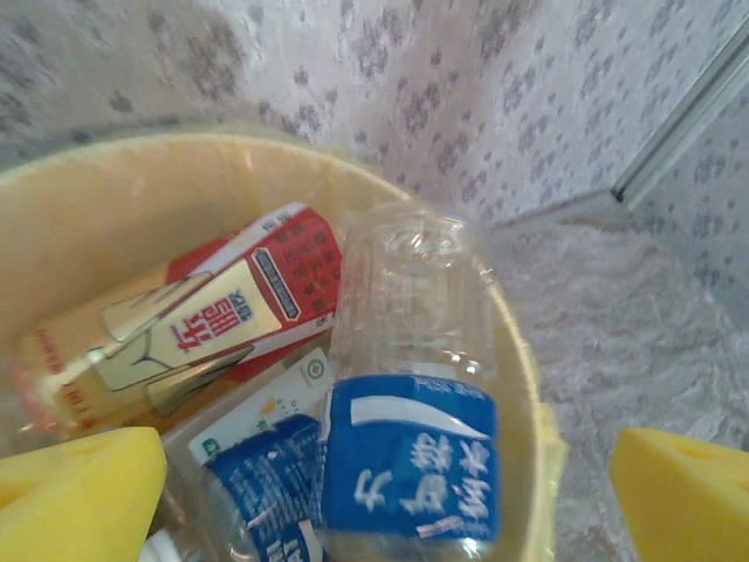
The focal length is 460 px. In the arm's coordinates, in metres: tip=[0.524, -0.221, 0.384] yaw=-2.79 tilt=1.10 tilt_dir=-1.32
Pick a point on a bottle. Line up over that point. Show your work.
Bottle: at (406, 491)
Going straight down, the gripper lands at: (357, 501)
Error right in the image ≈ 0.014 m
Error up in the image ≈ 0.002 m
Image right, in the arm's axes = (cos(yaw), sin(yaw)) = (cos(-2.79), sin(-2.79)) = (-0.939, -0.344)
Image up, in the arm's axes = (-sin(yaw), cos(yaw)) = (0.344, -0.939)
Move = error right * image right + error up * image up = 0.014 * (-0.939, -0.344) + 0.002 * (0.344, -0.939) = (-0.012, -0.007) m
Target = tip + move = (0.524, -0.221) + (-0.012, -0.007) = (0.512, -0.228) m
Distance to move = sqrt((-0.012)^2 + (-0.007)^2) = 0.014 m
Lined up to begin with (within 0.02 m)? 0.014 < 0.02, so yes
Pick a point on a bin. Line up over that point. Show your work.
Bin: at (91, 216)
Going straight down, the gripper lands at: (357, 501)
Error right in the image ≈ -0.137 m
Error up in the image ≈ 0.141 m
Image right, in the arm's axes = (cos(yaw), sin(yaw)) = (cos(-2.79), sin(-2.79)) = (-0.939, -0.344)
Image up, in the arm's axes = (-sin(yaw), cos(yaw)) = (0.344, -0.939)
Move = error right * image right + error up * image up = -0.137 * (-0.939, -0.344) + 0.141 * (0.344, -0.939) = (0.177, -0.085) m
Target = tip + move = (0.524, -0.221) + (0.177, -0.085) = (0.701, -0.306) m
Distance to move = sqrt(0.177^2 + (-0.085)^2) = 0.196 m
Lined up to begin with (within 0.02 m)? 0.196 >= 0.02, so no
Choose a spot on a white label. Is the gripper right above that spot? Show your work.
White label: at (295, 391)
Going straight down, the gripper lands at: (357, 501)
Error right in the image ≈ -0.024 m
Error up in the image ≈ 0.072 m
Image right, in the arm's axes = (cos(yaw), sin(yaw)) = (cos(-2.79), sin(-2.79)) = (-0.939, -0.344)
Image up, in the arm's axes = (-sin(yaw), cos(yaw)) = (0.344, -0.939)
Move = error right * image right + error up * image up = -0.024 * (-0.939, -0.344) + 0.072 * (0.344, -0.939) = (0.047, -0.059) m
Target = tip + move = (0.524, -0.221) + (0.047, -0.059) = (0.571, -0.280) m
Distance to move = sqrt(0.047^2 + (-0.059)^2) = 0.075 m
Lined up (within 0.02 m)? 0.075 >= 0.02, so no
